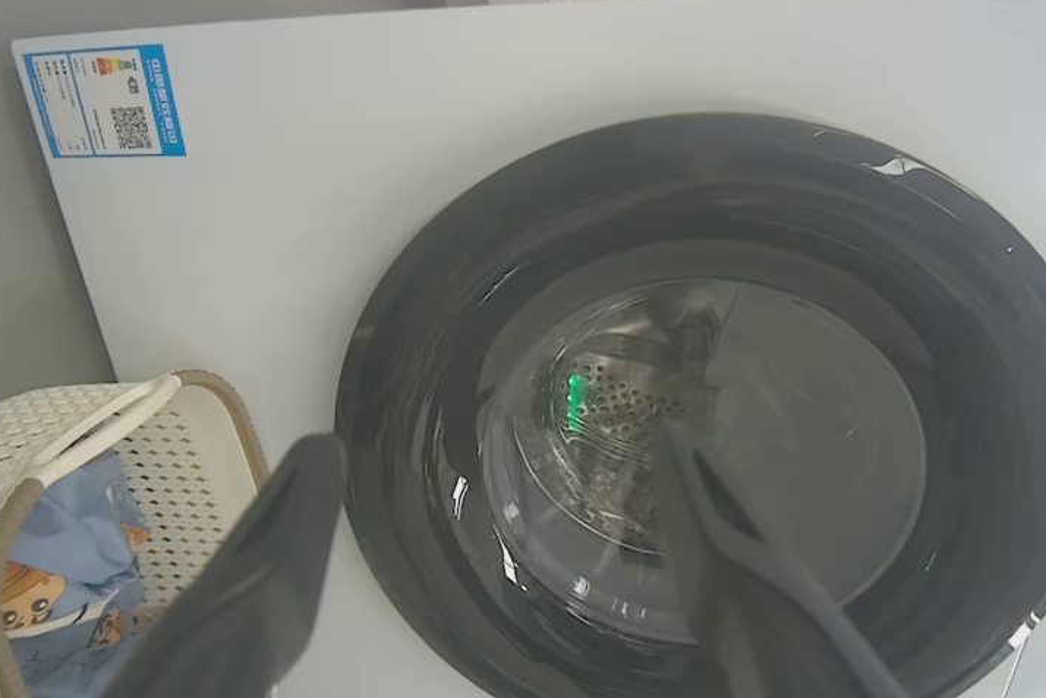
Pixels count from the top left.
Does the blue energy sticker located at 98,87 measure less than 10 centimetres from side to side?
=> Yes
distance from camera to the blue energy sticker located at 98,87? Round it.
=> Roughly 45 centimetres from the viewpoint.
